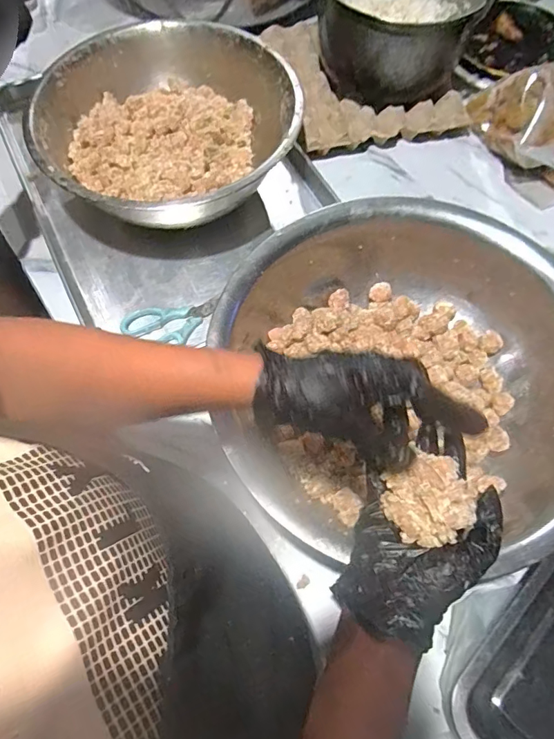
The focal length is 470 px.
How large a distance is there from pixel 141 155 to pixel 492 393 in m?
0.567

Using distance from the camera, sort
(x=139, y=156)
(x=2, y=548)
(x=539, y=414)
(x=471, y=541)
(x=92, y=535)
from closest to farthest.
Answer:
(x=2, y=548)
(x=92, y=535)
(x=471, y=541)
(x=539, y=414)
(x=139, y=156)

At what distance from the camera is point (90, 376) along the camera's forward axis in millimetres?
308

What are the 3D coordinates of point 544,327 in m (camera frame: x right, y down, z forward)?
(0.309, -0.046, 0.564)

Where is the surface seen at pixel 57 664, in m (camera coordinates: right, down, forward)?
(-0.071, 0.096, 0.147)

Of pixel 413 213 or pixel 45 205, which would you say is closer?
pixel 413 213

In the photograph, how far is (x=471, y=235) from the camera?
566 millimetres

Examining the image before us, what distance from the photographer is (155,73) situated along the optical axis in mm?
737

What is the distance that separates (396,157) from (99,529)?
77.1cm

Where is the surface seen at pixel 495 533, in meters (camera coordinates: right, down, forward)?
(0.158, 0.119, 0.343)

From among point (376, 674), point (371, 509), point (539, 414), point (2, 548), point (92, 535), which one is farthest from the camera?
point (539, 414)

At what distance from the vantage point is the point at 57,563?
16.5 centimetres

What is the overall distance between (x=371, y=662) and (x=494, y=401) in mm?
359

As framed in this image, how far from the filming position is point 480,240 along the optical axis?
56.5 centimetres

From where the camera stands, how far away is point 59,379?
0.302m

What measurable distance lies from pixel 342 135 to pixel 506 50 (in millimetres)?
387

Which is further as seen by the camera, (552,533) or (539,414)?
(539,414)

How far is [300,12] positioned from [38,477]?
40.35 inches

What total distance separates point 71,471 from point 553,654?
517mm

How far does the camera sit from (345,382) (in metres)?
0.335

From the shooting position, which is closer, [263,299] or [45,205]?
[263,299]

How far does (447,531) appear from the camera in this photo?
0.352 meters

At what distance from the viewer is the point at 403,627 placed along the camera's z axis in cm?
32.7
